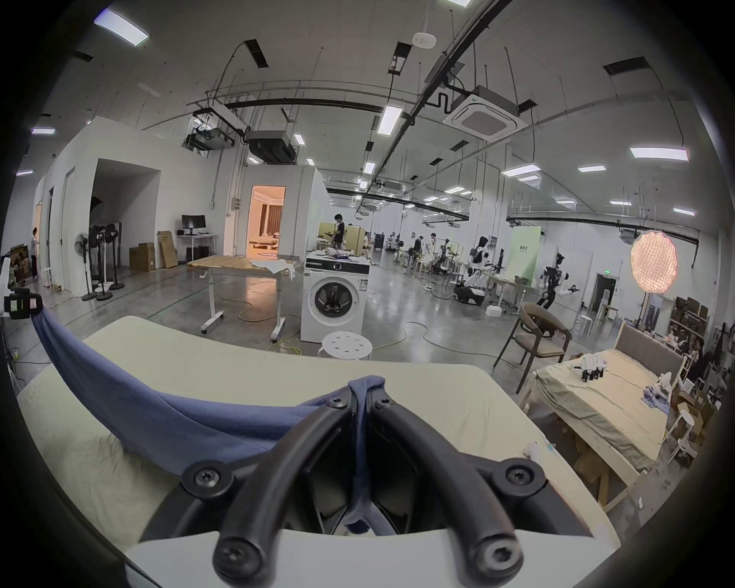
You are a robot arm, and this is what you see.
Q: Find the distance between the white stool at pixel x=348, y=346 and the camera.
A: Around 1.29 m.
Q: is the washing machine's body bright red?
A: no, it's white
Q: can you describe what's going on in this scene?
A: a black gripper is holding a piece of blue fabric over a surface covered with a pale yellowish sheet. behind it is a big, bright industrial-style room with a washing machine, a wooden-topped table, a chair and another bed. a few people and some robot-like machines are visible further back.
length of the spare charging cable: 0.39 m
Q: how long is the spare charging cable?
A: 0.39 m
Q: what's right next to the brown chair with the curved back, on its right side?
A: a bed with a padded headboard and a light sheet is next to the chair.
